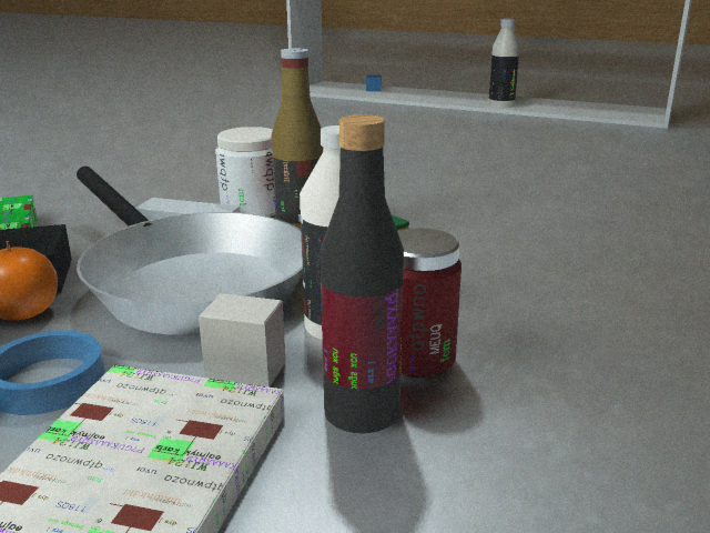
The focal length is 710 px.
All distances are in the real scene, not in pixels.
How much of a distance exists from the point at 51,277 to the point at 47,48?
7.109 feet

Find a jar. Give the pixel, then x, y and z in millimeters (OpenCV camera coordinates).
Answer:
(429, 301), at (60, 28, 572)

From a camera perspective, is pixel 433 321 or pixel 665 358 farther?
pixel 665 358

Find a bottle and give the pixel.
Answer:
(362,288)

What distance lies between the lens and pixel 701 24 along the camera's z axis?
2537 millimetres

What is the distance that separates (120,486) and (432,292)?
268 millimetres

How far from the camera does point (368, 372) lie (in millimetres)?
518

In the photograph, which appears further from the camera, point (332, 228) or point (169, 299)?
point (169, 299)

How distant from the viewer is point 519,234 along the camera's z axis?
0.905 meters

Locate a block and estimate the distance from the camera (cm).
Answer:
(243, 339), 57.9 cm

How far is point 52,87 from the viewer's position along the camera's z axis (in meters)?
1.855

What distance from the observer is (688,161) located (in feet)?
3.945

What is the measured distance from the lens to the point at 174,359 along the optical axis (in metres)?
0.638

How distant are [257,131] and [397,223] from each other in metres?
0.258

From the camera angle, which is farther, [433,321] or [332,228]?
[433,321]

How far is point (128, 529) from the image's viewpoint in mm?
420

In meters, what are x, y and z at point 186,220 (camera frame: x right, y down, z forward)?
(-0.199, -0.054, 0.846)

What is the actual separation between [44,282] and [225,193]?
1.028 feet

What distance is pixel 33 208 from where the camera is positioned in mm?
935

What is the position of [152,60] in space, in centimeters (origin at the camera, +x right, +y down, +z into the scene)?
(-64.3, -65.4, 227.1)
